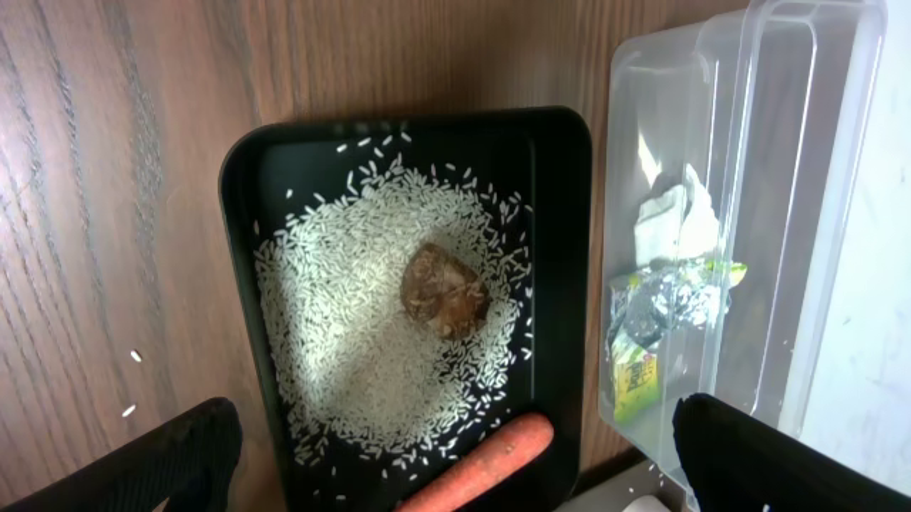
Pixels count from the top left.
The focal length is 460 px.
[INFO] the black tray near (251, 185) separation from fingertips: 16.3 centimetres
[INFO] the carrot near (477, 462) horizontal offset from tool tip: 1.3 centimetres to the right
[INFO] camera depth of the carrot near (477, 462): 30.8 centimetres
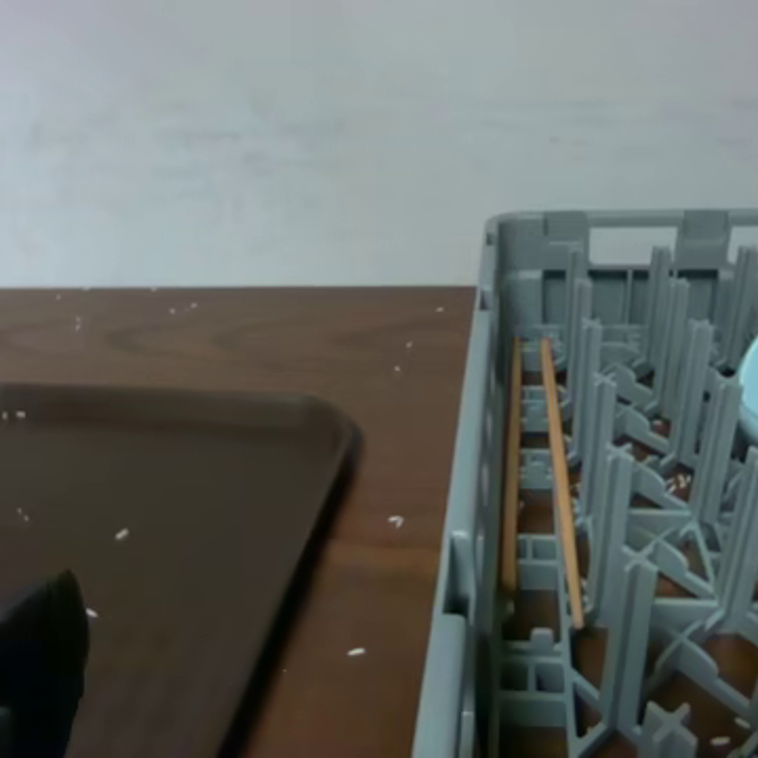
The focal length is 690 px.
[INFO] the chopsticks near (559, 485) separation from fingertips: 26.4 centimetres
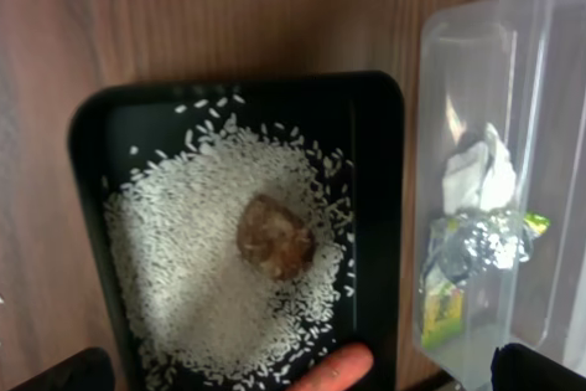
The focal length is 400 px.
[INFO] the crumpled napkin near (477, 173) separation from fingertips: 29.5 centimetres
